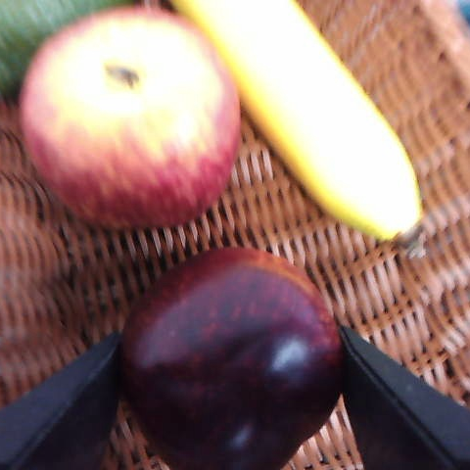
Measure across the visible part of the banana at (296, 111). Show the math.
Real span: about 3.9 cm
Opposite edges: (265, 135), (349, 72)
Span in pixels = sqrt((349 - 265)^2 + (135 - 72)^2) = 105 px
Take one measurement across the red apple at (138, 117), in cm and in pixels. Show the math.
Real span: about 6.7 cm
Opposite edges: (21, 117), (239, 117)
Span in pixels = 239 - 21 = 218 px
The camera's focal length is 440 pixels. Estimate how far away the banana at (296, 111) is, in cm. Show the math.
Distance = focal length * real span / span in pixels = 440 * 3.9 / 105 = 16.3 cm
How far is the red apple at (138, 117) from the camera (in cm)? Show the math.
Distance = focal length * real span / span in pixels = 440 * 6.7 / 218 = 13.5 cm
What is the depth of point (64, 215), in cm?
18.0
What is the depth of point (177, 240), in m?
0.181
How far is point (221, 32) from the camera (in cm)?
16.4
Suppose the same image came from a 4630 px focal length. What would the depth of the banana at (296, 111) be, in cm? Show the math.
Distance = focal length * real span / span in pixels = 4630 * 3.9 / 105 = 172.0 cm
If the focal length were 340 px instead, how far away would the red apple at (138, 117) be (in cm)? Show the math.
Distance = focal length * real span / span in pixels = 340 * 6.7 / 218 = 10.4 cm
